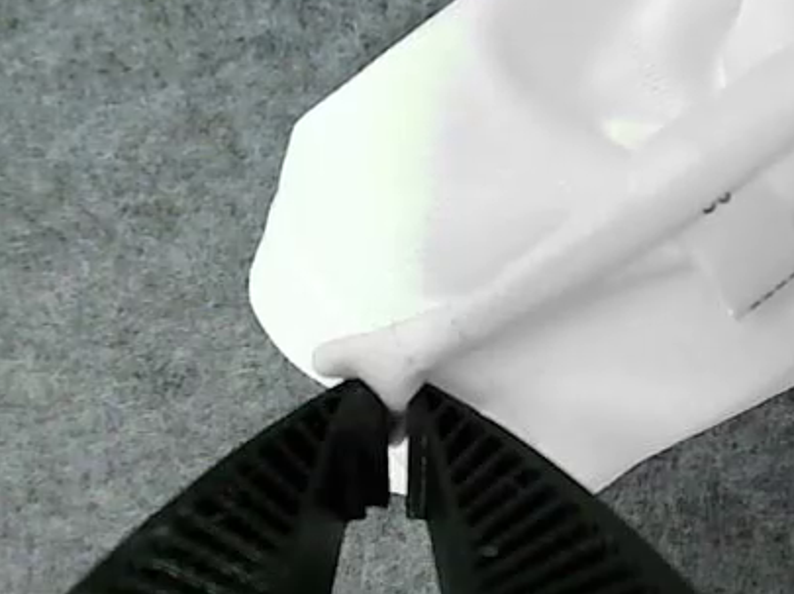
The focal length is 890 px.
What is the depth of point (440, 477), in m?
0.107
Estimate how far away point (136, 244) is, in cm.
17.1
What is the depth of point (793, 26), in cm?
14.4
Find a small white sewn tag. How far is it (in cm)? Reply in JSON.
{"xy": [745, 244], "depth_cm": 15.0}
